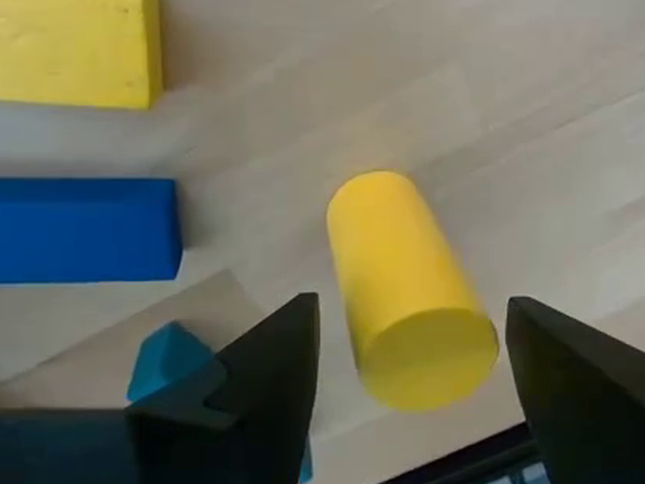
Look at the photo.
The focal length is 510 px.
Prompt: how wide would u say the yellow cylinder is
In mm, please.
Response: ~26 millimetres

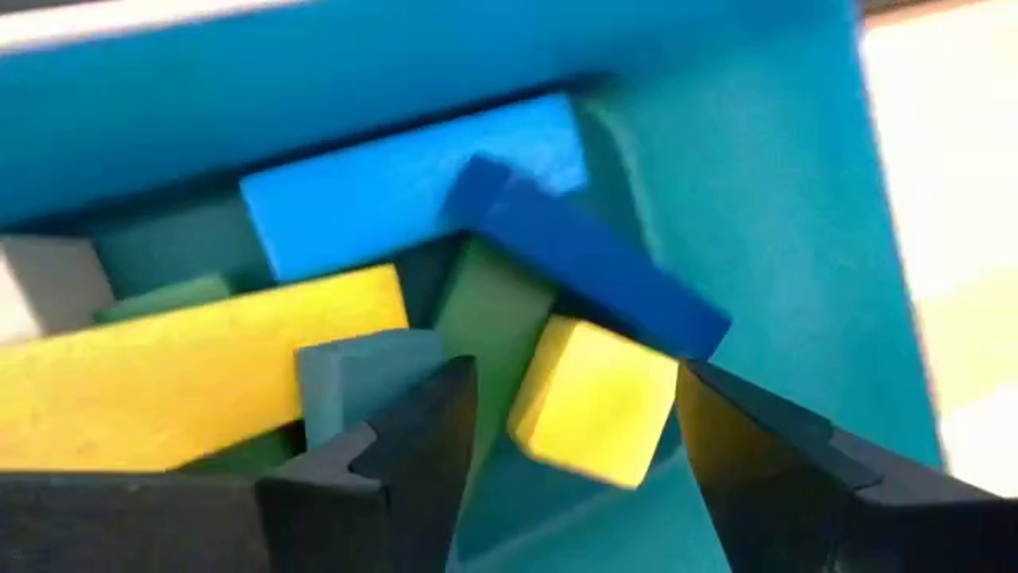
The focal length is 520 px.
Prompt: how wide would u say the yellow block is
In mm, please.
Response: ~35 millimetres

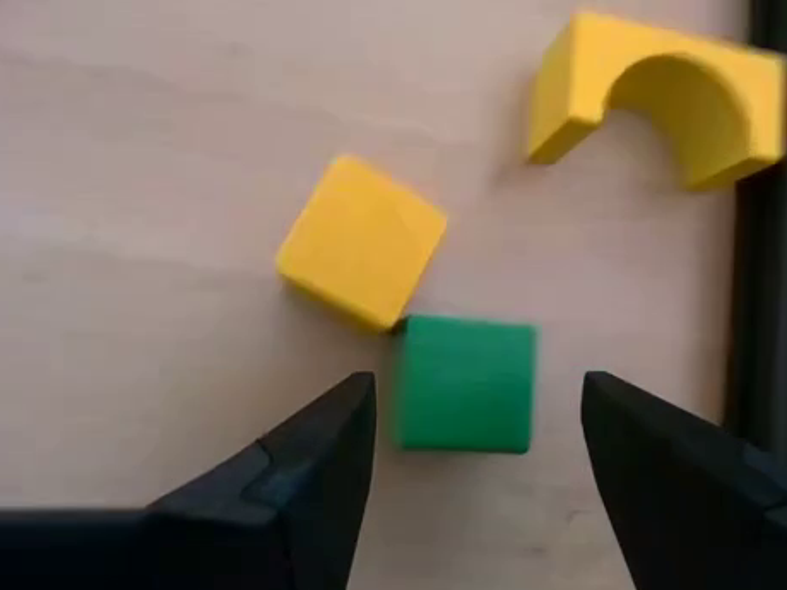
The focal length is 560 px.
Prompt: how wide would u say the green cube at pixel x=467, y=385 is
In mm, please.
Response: ~33 millimetres

